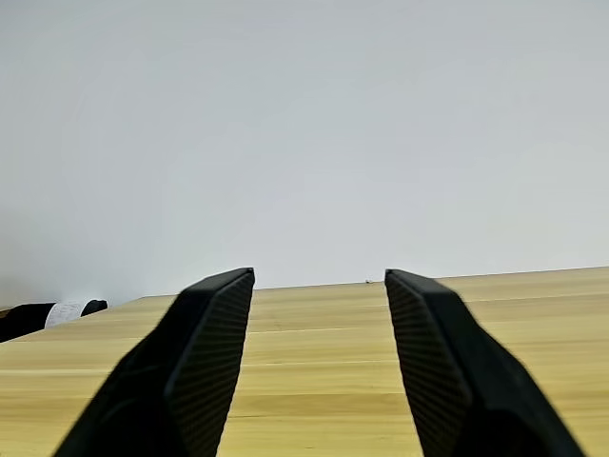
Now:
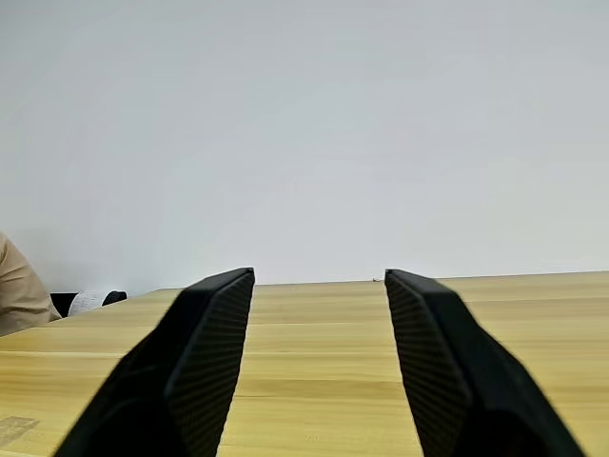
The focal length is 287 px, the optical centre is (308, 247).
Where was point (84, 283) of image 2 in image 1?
[62, 291]
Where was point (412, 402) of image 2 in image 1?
on the gripper
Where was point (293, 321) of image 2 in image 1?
[287, 328]
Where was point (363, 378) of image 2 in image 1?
[366, 390]
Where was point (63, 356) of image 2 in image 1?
[36, 374]
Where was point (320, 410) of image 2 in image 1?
[322, 430]
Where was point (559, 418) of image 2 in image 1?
on the gripper
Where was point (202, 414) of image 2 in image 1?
on the gripper
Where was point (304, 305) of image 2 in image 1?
[298, 310]
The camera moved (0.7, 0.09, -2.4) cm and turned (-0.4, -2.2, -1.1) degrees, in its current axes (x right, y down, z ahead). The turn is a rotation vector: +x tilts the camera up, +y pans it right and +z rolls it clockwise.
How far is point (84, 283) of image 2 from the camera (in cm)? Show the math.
Same point in image 1: (62, 291)
Lens distortion: small
With the camera's turn undone = (62, 291) rotated by (0.4, 2.2, 1.1) degrees = (80, 283)
Disparity in x = 80 - 84 = -4 px, too small to triangulate
Depth ~ 88.7 cm
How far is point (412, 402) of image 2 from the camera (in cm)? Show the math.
Same point in image 1: it moves with the camera, so can't triangulate
Depth ~ 7.8 cm
